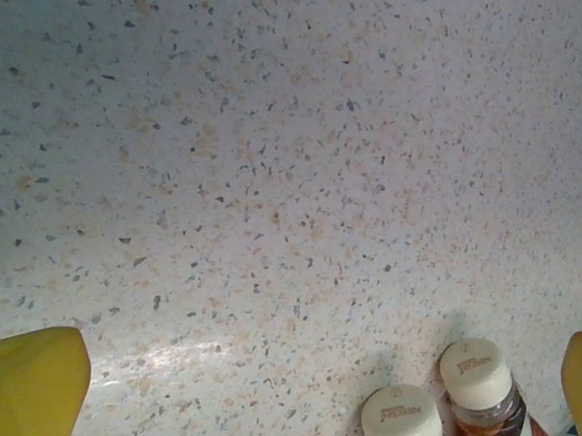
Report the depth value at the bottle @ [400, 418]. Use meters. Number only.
0.193
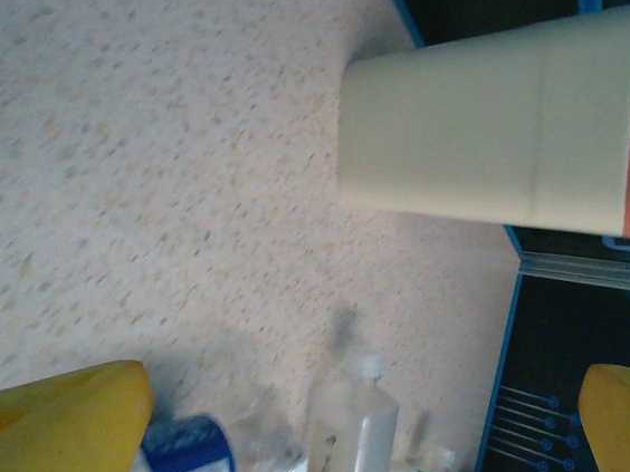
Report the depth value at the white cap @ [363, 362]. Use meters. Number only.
0.333
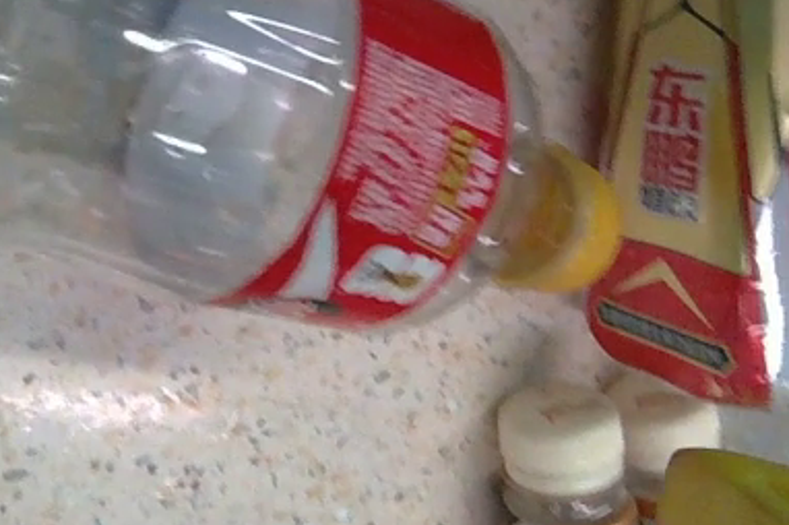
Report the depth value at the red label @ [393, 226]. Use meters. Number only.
0.108
